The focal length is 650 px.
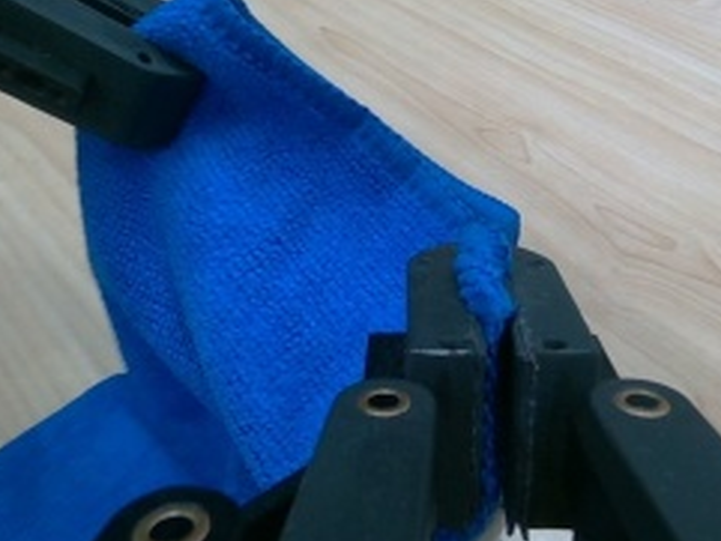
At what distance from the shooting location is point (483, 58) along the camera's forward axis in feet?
1.114

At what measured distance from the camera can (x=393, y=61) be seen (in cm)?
34.5

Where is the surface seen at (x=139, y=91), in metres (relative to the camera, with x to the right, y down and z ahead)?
(-0.042, -0.035, 0.129)

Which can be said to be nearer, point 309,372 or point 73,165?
point 309,372

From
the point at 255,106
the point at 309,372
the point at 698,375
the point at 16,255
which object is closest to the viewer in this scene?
the point at 309,372

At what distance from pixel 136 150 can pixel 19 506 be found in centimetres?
13.3

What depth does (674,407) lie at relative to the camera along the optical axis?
65mm

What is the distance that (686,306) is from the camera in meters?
0.232

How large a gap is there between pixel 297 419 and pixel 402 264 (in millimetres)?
30

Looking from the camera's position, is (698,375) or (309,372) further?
(698,375)

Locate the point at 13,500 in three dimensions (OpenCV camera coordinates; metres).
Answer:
(-0.107, 0.071, 0.213)

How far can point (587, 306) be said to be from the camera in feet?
0.778

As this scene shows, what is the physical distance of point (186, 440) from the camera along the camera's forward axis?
209mm

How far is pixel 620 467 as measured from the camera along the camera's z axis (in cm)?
5.9

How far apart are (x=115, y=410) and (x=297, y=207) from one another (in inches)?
5.53

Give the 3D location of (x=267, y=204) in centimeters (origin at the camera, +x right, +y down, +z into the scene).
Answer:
(-1.6, -1.2, 11.9)

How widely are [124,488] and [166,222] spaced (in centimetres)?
10.7

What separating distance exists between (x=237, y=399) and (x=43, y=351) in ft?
0.585

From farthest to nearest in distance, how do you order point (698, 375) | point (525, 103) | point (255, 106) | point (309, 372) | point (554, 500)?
point (525, 103), point (698, 375), point (255, 106), point (309, 372), point (554, 500)

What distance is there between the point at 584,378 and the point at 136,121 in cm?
10.2

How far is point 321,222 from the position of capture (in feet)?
0.385

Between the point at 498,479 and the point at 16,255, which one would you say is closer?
the point at 498,479

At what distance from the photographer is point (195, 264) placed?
0.118 meters
